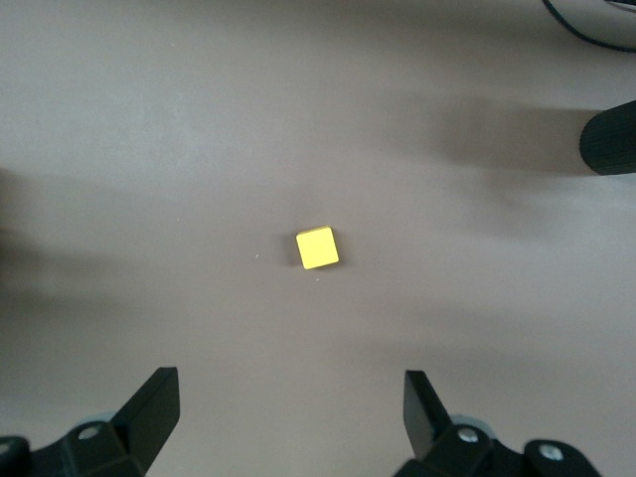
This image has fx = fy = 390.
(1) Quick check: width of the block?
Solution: It measures about 51 millimetres.
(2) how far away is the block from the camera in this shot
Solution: The block sits about 535 millimetres away.
